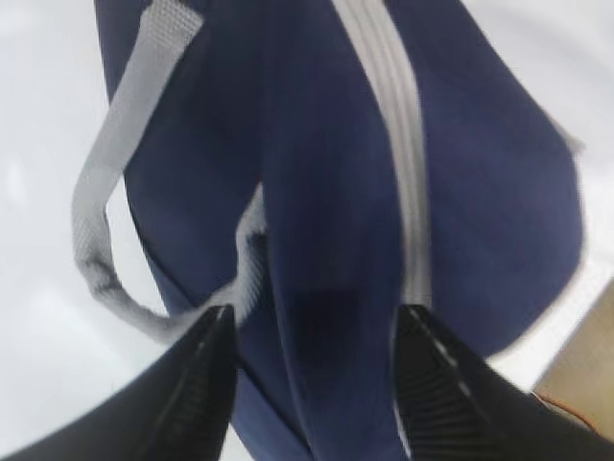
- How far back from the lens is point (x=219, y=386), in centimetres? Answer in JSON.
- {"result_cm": 10.1}
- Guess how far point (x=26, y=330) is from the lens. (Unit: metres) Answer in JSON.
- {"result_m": 0.316}
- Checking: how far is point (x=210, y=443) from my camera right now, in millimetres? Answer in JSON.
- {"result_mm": 96}
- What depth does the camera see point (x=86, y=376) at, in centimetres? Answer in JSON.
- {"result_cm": 31.1}
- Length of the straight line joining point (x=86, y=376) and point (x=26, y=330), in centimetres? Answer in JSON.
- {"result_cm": 5.1}
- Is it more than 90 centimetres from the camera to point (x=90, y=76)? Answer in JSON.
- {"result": false}
